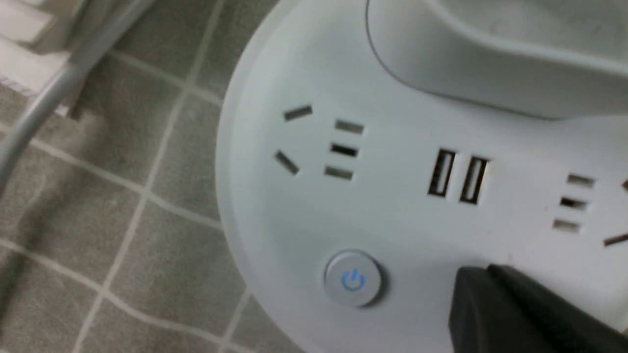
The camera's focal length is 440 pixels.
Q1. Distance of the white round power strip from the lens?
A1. 0.118 metres

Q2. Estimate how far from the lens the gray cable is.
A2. 0.135 metres

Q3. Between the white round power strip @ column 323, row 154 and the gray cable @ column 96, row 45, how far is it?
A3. 0.078 metres

